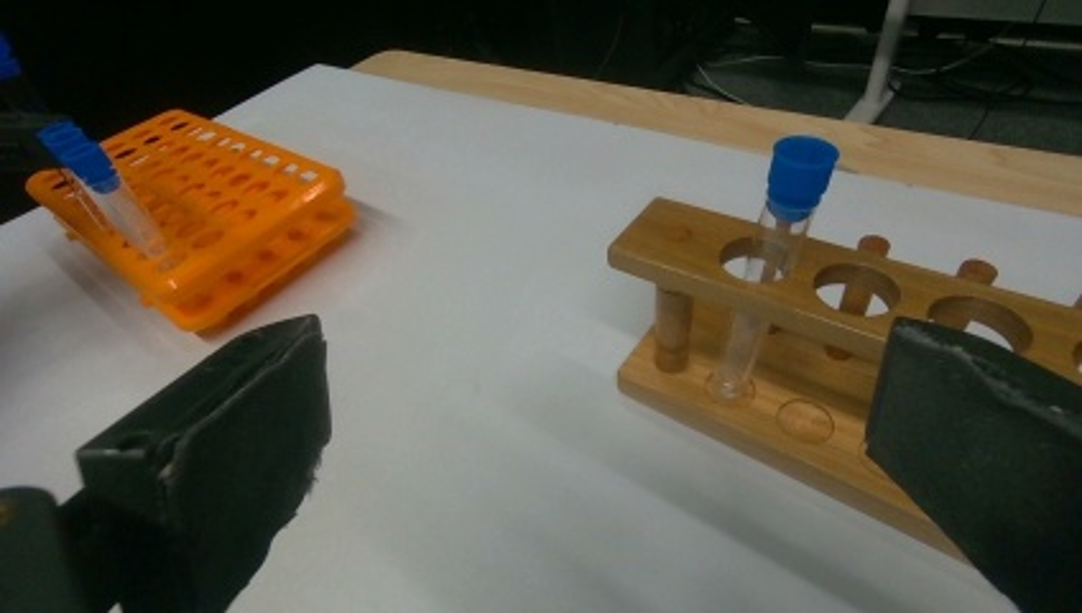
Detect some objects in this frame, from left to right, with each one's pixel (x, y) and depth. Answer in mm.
test tube with blue cap: [800, 172]; 142 mm
wooden test tube rack: [833, 315]; 156 mm

